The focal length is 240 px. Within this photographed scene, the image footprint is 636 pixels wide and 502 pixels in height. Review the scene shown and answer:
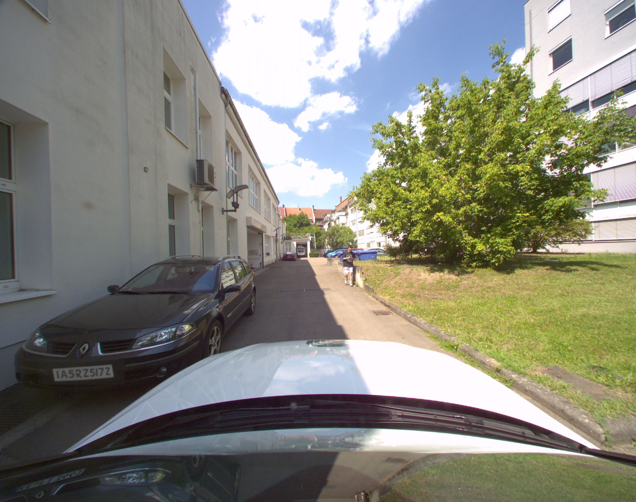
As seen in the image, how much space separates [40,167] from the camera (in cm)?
330

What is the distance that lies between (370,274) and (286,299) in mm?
3484

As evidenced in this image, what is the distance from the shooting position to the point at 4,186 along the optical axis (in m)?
3.10

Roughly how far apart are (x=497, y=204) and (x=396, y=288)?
479 cm

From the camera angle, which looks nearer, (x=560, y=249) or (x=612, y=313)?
(x=612, y=313)

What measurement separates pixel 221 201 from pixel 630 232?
72.5ft

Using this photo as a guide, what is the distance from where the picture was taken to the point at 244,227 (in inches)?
582

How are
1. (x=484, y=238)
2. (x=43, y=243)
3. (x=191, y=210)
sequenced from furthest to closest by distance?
(x=484, y=238)
(x=191, y=210)
(x=43, y=243)

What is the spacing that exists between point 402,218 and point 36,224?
1118 centimetres

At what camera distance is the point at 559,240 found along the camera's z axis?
49.8 ft

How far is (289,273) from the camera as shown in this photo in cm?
1630

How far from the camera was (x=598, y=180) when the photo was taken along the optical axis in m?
14.8

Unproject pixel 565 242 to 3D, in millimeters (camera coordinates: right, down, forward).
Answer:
(15224, -455, 14898)

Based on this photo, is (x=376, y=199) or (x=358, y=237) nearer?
(x=376, y=199)

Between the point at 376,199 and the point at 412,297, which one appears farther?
the point at 376,199

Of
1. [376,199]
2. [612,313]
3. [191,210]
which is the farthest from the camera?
[376,199]

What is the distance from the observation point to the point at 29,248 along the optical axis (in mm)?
3255

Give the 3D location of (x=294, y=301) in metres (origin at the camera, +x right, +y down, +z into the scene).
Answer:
(-0.88, 1.61, 7.48)

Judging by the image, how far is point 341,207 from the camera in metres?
77.7

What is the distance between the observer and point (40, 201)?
3.29 m

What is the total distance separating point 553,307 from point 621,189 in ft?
52.9

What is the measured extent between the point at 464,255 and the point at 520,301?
4.00m

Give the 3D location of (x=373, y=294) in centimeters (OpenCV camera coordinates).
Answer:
(170, 148, 790)
